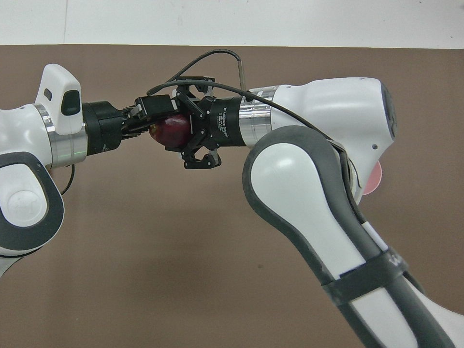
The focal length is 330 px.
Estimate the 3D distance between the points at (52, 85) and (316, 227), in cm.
34.9
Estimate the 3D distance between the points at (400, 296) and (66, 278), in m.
0.78
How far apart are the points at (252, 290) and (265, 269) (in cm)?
6.3
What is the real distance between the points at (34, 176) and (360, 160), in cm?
37.3
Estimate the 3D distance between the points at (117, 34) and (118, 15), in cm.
6.0
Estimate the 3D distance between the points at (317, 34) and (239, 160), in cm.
43.2
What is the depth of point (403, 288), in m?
0.27
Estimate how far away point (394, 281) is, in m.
0.28
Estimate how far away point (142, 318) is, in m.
0.83
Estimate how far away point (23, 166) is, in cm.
37.5
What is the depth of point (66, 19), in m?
0.94
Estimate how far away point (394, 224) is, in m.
0.86
